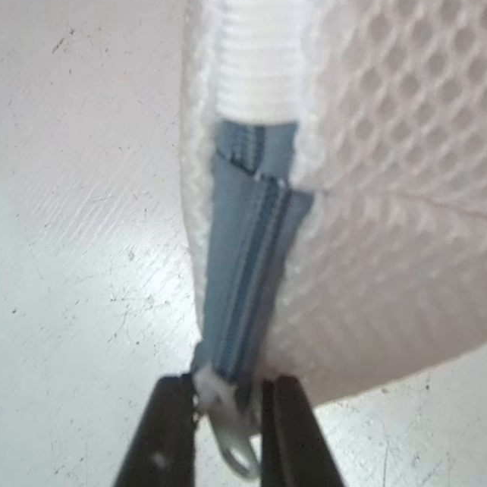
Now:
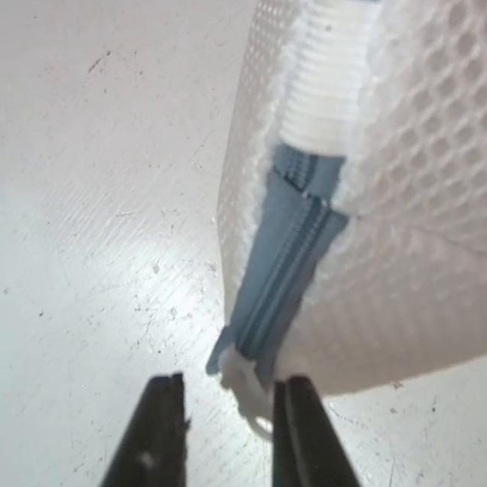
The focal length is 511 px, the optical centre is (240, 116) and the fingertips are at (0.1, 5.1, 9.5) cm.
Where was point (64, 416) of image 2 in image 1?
[42, 416]
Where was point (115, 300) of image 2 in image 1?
[90, 292]
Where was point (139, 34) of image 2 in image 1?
[103, 9]
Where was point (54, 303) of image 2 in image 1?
[27, 299]
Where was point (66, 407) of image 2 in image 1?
[44, 407]
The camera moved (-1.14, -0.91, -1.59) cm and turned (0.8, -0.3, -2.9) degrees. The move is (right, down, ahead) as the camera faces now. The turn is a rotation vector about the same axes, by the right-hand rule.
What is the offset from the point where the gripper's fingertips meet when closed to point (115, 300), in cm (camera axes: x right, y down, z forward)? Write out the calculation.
Match in image 1: (90, 292)
Lens distortion: small
Corrected for the turn = (90, 292) rotated by (-0.8, 0.3, 2.9) degrees = (83, 292)
Disparity in x = 83 - 115 = -32 px
Pixels from centre = 83 - 240 = -157 px
Depth = (focal length · move right - pixels from centre · move ahead) / disparity = (511 · (-1.14) - (-157) · (-1.59)) / (-32) = (-582.54 - 249.63) / (-32) = -832.17 / (-32) = 26.0 cm
Right of the camera ≈ -6.3 cm
Down from the camera ≈ 8.8 cm
Offset = (right, down, depth) - fingertips = (-6.3, 8.8, 26.0) - (0.1, 5.1, 9.5) = (-6.4, 3.7, 16.5) cm
Would closing now pinch that exact spot? no
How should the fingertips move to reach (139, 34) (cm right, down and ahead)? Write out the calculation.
Match in image 1: (103, 9)
Lens distortion: small
Corrected for the turn = (103, 9) rotated by (-0.8, 0.3, 2.9) degrees = (112, 10)
Disparity in x = 112 - 139 = -27 px
Pixels from centre = 112 - 240 = -128 px
Depth = (focal length · move right - pixels from centre · move ahead) / disparity = (511 · (-1.14) - (-128) · (-1.59)) / (-27) = (-582.54 - 203.52) / (-27) = -786.06 / (-27) = 29.1 cm
Right of the camera ≈ -5.8 cm
Down from the camera ≈ -4.3 cm
Offset = (right, down, depth) - fingertips = (-5.8, -4.3, 29.1) - (0.1, 5.1, 9.5) = (-5.9, -9.4, 19.6) cm
Would closing now pinch that exact spot? no
